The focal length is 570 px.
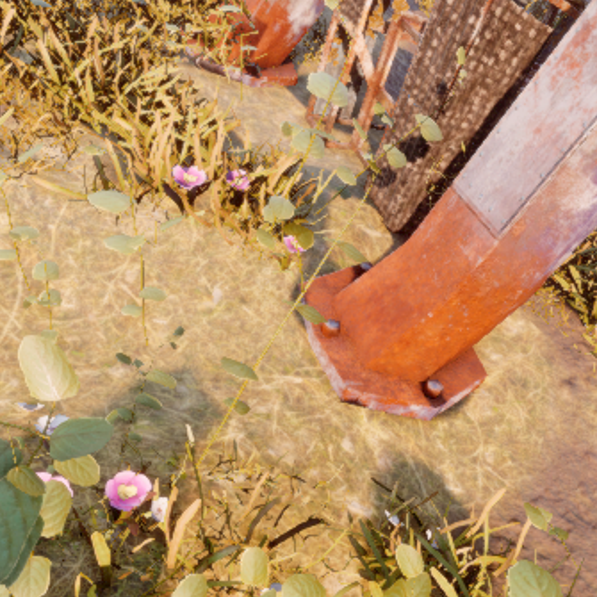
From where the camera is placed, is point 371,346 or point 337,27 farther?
point 337,27

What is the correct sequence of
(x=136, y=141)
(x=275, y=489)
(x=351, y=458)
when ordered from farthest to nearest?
(x=136, y=141) → (x=351, y=458) → (x=275, y=489)

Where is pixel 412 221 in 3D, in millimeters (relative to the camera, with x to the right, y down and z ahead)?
(1887, -1193, 9341)

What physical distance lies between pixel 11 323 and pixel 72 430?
5.42 m

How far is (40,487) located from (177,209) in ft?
21.9

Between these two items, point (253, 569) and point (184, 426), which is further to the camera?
point (184, 426)

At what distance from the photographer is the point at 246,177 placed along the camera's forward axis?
25.7ft

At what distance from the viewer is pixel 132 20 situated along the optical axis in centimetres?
1213

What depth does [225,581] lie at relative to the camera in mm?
4054

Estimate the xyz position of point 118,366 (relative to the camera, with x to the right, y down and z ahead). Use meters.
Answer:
(-1.96, 0.79, 6.51)

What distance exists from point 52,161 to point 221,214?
2.32 meters

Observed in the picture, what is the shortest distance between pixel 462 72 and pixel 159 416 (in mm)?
5197

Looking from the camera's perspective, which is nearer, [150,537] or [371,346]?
[150,537]

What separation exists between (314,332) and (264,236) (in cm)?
280

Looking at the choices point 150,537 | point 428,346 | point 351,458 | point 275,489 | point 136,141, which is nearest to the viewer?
point 150,537

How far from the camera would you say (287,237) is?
742 cm

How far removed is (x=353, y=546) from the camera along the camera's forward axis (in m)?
4.60

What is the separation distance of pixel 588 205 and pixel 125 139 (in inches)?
259

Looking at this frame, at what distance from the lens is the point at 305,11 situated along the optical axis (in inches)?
482

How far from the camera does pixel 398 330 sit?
267 inches

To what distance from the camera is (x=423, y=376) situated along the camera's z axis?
6.91m

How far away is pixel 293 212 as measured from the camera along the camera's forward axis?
6932mm

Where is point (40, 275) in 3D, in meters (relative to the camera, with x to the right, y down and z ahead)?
(-2.34, -0.16, 5.61)
